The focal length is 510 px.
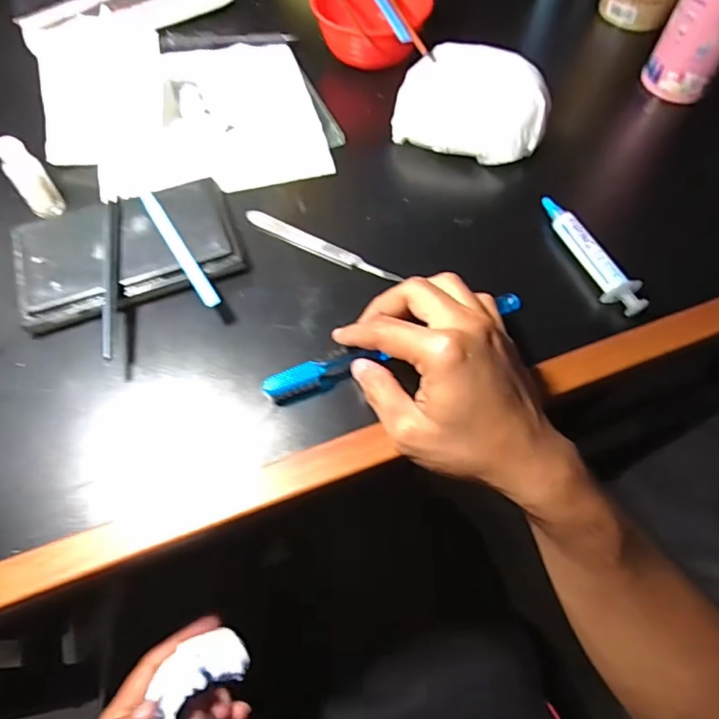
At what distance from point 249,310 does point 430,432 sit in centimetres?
16.3

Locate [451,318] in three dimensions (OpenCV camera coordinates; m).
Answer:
(0.053, -0.024, 0.298)

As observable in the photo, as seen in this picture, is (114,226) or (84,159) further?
(84,159)

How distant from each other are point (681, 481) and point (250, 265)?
1.17 m

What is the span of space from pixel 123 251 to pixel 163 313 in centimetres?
5.3

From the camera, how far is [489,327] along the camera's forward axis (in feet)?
0.95

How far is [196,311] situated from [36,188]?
16.2 centimetres

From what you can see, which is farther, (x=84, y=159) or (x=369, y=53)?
(x=369, y=53)

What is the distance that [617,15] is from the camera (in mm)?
533

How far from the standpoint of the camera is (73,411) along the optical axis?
1.071 feet

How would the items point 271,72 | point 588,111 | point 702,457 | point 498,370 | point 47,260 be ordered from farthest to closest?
point 702,457
point 588,111
point 271,72
point 47,260
point 498,370

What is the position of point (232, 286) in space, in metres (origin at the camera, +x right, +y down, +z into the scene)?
(-0.094, -0.054, 0.376)

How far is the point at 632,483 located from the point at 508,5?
1043mm

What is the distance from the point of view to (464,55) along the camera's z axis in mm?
444

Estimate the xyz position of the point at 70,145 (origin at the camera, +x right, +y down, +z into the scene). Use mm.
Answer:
(-241, -178, 420)

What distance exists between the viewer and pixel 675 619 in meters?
0.30

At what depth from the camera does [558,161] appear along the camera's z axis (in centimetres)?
63.6

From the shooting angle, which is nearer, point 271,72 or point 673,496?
point 271,72

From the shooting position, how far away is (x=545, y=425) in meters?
0.29

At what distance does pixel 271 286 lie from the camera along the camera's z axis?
377 millimetres

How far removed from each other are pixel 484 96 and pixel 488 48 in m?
0.06

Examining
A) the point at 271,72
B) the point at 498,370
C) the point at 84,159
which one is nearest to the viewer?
the point at 498,370

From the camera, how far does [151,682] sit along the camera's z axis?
317 millimetres
